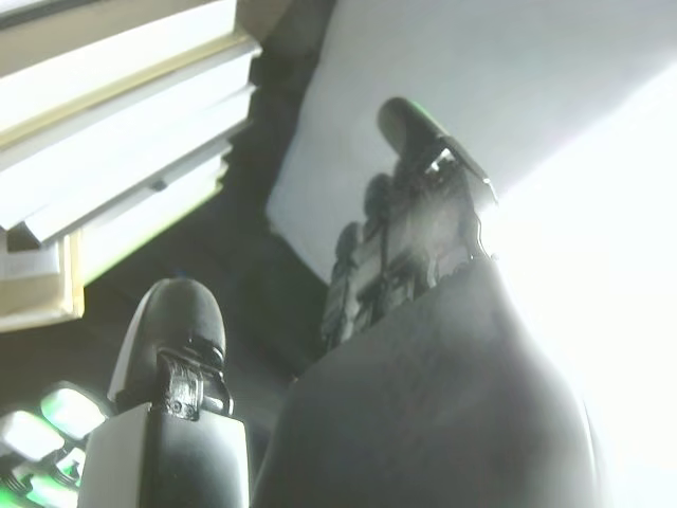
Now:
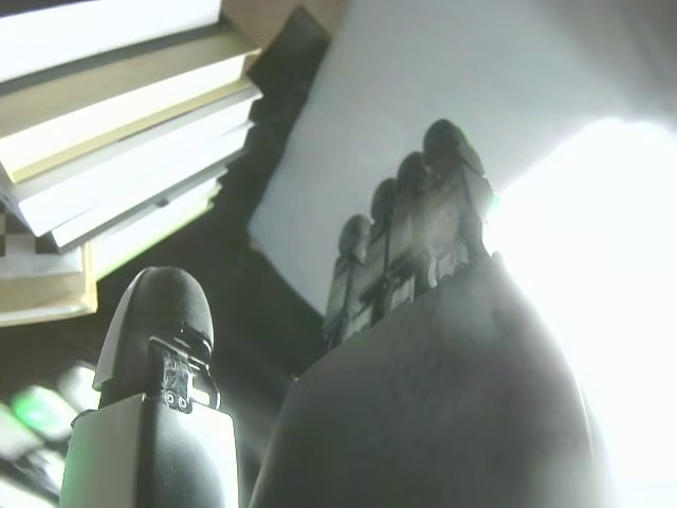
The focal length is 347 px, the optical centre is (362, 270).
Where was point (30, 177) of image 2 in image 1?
out of view
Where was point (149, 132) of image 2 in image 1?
[125, 99]
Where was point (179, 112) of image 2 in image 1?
[160, 73]
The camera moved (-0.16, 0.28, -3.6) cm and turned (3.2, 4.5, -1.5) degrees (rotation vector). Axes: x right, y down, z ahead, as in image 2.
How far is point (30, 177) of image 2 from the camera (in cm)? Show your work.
Match in image 1: out of view, so can't triangulate
Depth by eye: about 14.7 cm
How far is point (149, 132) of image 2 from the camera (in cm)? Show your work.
Match in image 1: (125, 99)
Lens distortion: small
Without the rotation = (125, 99) rotated by (-3.2, -4.5, 1.5) degrees = (94, 107)
Shift in x = 94 - 149 = -55 px
Pixels from centre = 94 - 362 = -268 px
Depth = (focal length * move right - pixels from centre * move ahead) / shift = (347 * (-0.16) - (-268) * (-3.6)) / (-55) = (-55.52 - 964.8) / (-55) = -1020.32 / (-55) = 18.6 cm
